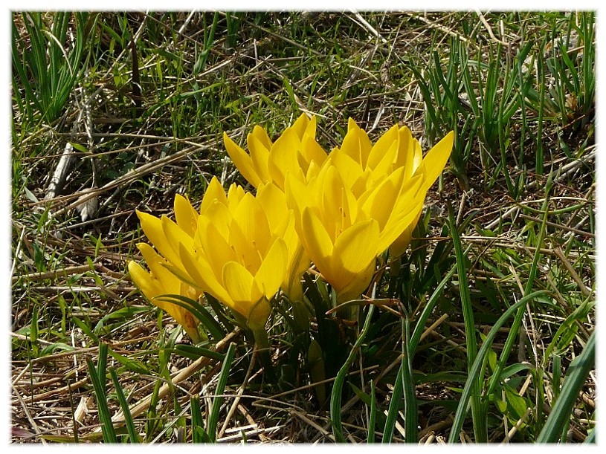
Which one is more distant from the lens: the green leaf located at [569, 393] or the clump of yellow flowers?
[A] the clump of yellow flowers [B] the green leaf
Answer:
A
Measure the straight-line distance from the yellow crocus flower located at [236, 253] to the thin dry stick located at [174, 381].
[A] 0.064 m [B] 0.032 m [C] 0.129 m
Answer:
A
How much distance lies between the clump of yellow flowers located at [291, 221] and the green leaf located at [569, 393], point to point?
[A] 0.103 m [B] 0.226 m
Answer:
A
